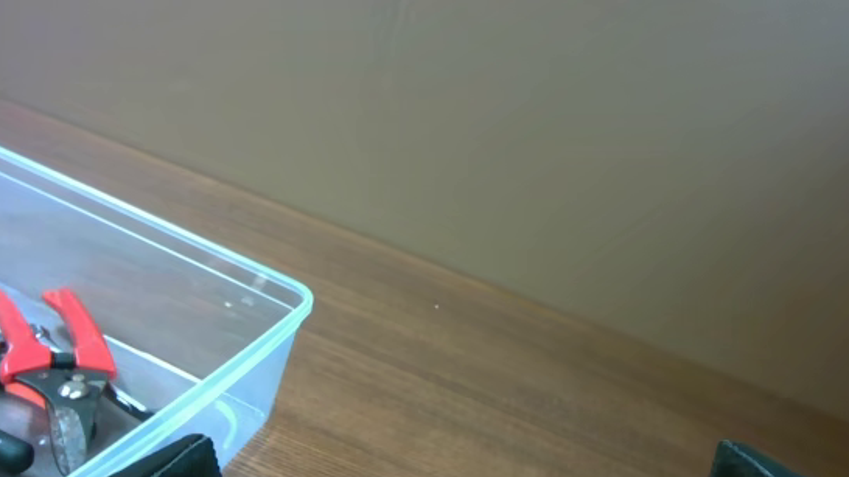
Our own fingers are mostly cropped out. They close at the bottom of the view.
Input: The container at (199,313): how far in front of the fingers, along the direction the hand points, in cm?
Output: 21.4 cm
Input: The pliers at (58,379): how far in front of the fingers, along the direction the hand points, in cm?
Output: 14.9 cm
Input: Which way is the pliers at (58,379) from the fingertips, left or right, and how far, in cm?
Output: 21.9 cm left
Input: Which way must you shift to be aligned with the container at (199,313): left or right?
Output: left
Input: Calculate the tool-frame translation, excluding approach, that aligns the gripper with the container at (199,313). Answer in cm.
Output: 17.3 cm left and 8.5 cm down
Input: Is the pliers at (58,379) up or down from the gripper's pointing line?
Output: down
